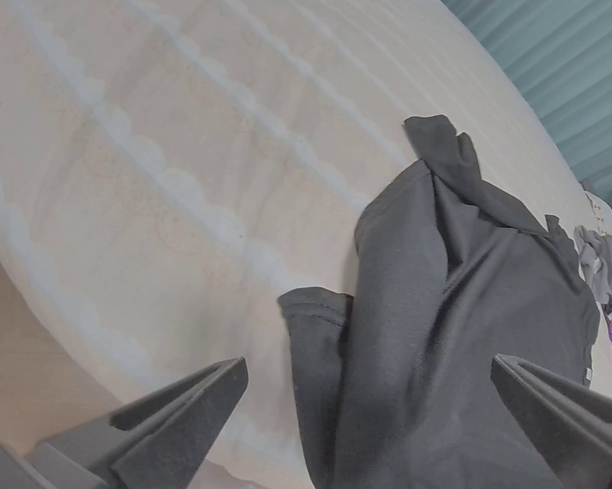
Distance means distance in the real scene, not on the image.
> What is the direct line distance between the spot at pixel (363, 470) and the spot at pixel (255, 271)?
Around 123 mm, point to point.
> Please determine how far apart the spot at pixel (555, 117) and the spot at pixel (298, 405) are.
Looks like 1881 mm.
> Give me the depth of the spot at pixel (182, 175).
About 139 mm from the camera.
> Please compare the spot at pixel (192, 284) and the spot at pixel (491, 19) and say which is nearer to the camera.
The spot at pixel (192, 284) sits closer.
> For my depth test, please say which of the spot at pixel (555, 117) and the spot at pixel (363, 470) is the farther object.
The spot at pixel (555, 117) is more distant.
> Estimate the camera's range to the spot at pixel (298, 405).
121 mm from the camera.
> Does the spot at pixel (255, 271) lie beyond 70 mm of the camera?
Yes.
